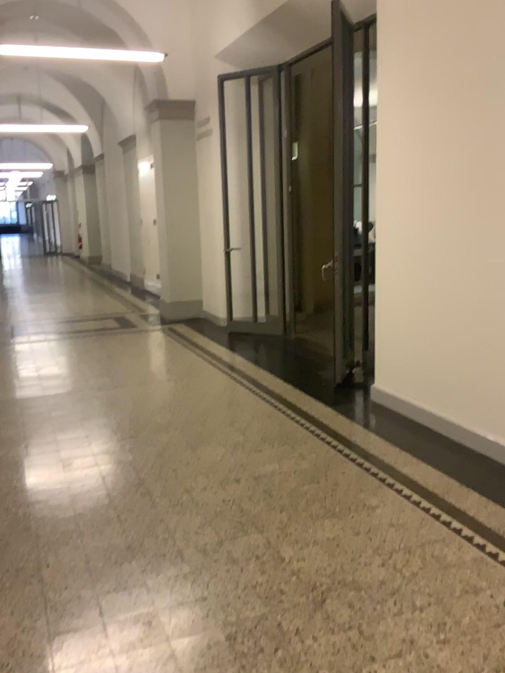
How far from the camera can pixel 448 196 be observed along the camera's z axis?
4.15m

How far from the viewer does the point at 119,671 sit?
7.34ft

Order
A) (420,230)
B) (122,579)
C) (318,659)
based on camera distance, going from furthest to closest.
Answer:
1. (420,230)
2. (122,579)
3. (318,659)

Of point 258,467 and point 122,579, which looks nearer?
point 122,579

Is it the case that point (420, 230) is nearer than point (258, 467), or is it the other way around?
point (258, 467)

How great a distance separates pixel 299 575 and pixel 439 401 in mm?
2077

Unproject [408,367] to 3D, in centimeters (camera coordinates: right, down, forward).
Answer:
(114, 23, 483)

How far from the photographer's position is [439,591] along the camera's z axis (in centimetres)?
265

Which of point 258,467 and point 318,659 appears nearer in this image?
point 318,659

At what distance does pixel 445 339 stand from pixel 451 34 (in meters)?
1.89

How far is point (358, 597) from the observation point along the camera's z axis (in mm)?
2616

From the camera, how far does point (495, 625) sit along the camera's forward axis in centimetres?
243

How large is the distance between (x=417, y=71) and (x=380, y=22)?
63cm

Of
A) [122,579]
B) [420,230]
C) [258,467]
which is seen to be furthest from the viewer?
[420,230]

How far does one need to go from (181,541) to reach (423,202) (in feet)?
8.93

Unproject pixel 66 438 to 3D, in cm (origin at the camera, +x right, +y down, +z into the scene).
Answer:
(-125, 69, 444)

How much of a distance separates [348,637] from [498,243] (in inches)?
93.4

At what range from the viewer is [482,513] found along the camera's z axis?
3267 millimetres

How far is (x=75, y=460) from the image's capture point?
13.4 feet

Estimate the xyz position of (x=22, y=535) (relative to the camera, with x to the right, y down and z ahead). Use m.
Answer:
(-1.10, 0.95, 3.18)

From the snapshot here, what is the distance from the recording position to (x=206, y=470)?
389 centimetres

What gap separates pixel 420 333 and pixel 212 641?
9.24 feet

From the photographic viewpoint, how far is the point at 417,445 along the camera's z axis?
422 cm
